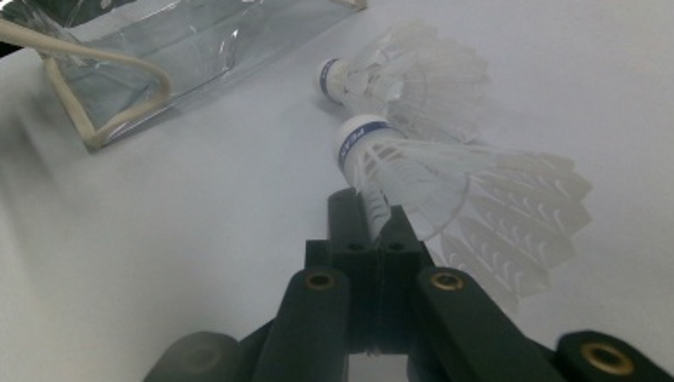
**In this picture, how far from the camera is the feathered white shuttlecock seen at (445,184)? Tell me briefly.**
Along the camera's viewing axis, the feathered white shuttlecock seen at (445,184) is 4.8 in out.

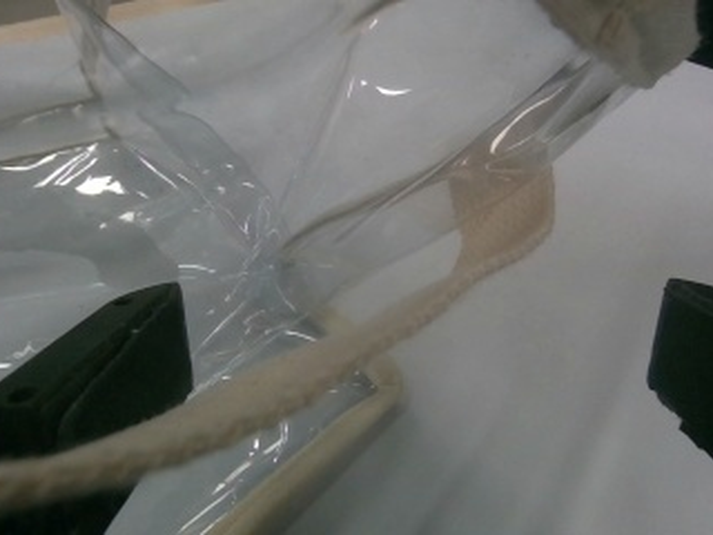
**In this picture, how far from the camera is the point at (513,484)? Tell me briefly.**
Along the camera's viewing axis, the point at (513,484) is 6.3 in out.

